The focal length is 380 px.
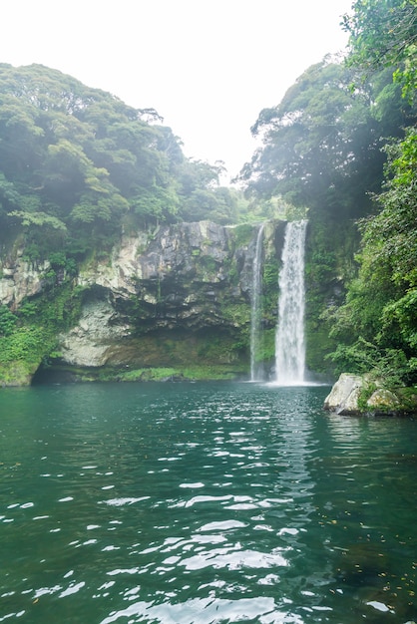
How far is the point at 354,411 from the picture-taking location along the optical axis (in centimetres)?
1197

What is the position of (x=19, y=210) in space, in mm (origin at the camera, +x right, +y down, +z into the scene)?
(-14541, -7789, 29094)

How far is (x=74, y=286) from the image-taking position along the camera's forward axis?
30.2m

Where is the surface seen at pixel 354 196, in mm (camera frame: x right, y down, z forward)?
(10185, -8030, 26359)

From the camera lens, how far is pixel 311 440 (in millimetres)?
8602

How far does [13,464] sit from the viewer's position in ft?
23.4

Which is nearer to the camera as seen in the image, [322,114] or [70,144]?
[322,114]

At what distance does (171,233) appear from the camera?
31.2 meters

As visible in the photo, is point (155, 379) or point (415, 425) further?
point (155, 379)

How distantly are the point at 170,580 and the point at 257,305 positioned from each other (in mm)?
28149

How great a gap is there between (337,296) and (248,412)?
18.4 m

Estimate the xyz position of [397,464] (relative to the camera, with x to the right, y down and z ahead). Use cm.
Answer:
(338, 272, 677)

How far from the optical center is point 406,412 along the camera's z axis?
11.6 metres

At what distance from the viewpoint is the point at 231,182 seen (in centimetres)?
2983

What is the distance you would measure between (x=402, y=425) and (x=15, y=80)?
37248 millimetres

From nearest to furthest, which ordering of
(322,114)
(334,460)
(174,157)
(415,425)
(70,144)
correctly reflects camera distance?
(334,460), (415,425), (322,114), (70,144), (174,157)

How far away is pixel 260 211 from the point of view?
166 feet

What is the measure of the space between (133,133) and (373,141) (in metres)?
19.7

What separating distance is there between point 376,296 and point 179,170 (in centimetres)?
3138

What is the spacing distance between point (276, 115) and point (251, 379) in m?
20.6

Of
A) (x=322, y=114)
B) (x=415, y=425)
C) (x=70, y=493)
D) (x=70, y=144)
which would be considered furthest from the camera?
(x=70, y=144)

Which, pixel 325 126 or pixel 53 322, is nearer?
pixel 325 126

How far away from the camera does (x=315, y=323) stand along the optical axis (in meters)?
28.7
